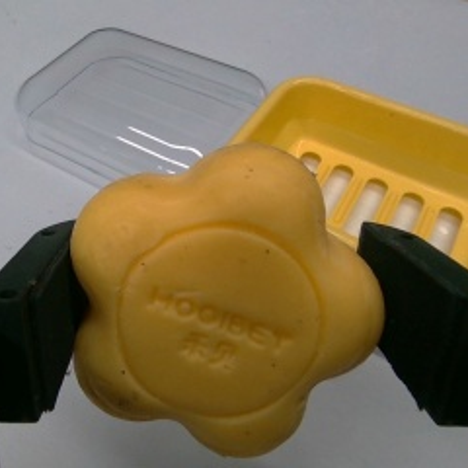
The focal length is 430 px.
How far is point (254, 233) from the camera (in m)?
0.069
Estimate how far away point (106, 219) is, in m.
0.075
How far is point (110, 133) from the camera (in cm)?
24.7
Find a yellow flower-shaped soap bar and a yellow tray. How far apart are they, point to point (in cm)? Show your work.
Yellow flower-shaped soap bar: pixel (234, 314), depth ≈ 7.3 cm
Yellow tray: pixel (418, 174), depth ≈ 20.4 cm
Gap in the image plane ≈ 11.3 cm
Depth gap = 20.4 - 7.3 = 13.1 cm
Total distance = sqrt(gap in the image plane^2 + depth gap^2) = sqrt(11.3^2 + 13.1^2) = 17.3 cm
